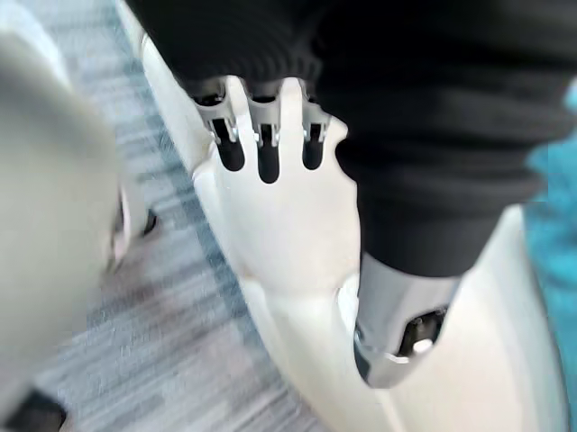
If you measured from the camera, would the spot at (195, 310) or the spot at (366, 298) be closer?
The spot at (366, 298)
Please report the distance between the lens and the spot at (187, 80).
8.2cm
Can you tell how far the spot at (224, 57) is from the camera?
7.0cm
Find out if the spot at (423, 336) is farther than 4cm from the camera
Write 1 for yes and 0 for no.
1
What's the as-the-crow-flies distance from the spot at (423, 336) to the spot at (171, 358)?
60.0cm
